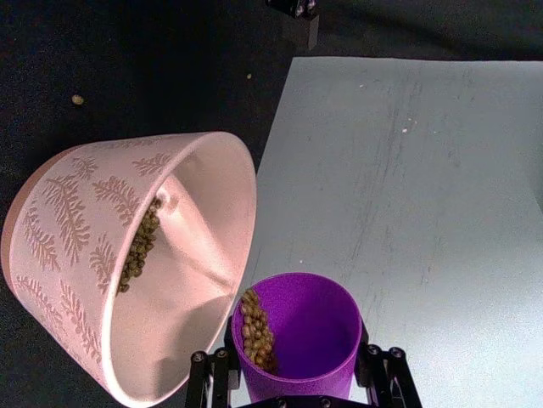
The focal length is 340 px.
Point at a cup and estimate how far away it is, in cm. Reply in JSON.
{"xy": [74, 217], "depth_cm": 12.4}
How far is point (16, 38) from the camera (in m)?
0.136
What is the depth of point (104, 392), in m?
0.252
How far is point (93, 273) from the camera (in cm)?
11.2
